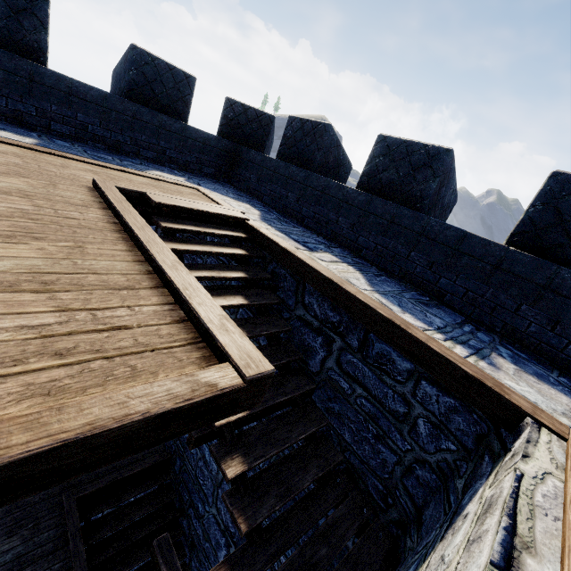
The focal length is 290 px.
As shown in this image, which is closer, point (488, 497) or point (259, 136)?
point (488, 497)

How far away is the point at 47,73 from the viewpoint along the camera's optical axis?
15.8 feet

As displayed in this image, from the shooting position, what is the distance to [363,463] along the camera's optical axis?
10.8 feet

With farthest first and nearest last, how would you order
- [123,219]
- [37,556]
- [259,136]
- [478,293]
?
1. [259,136]
2. [37,556]
3. [478,293]
4. [123,219]

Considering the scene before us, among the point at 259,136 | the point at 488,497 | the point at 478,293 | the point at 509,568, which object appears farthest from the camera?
the point at 259,136

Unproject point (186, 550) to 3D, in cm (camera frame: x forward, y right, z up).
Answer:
(659, -227, -612)

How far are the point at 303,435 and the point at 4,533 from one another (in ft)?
19.1

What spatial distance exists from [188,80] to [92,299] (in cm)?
677

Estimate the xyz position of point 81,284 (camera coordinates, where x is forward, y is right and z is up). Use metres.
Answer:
(1.58, -1.13, 0.01)

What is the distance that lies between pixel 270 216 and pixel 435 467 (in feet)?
14.9

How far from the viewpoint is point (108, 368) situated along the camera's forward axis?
1147mm

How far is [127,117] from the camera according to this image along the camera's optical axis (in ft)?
18.9

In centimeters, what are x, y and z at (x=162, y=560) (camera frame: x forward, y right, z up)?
(211, -91, -203)

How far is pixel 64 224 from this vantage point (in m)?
2.17

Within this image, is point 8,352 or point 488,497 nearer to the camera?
point 8,352

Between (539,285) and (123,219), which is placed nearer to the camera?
(123,219)

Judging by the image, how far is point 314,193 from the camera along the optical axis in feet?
18.5

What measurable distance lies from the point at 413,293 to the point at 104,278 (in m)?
3.70

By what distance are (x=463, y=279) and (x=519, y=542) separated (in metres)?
3.30

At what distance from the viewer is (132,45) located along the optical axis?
5492mm

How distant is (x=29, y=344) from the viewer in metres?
1.12

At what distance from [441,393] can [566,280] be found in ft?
6.51

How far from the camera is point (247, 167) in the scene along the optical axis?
7.15 m
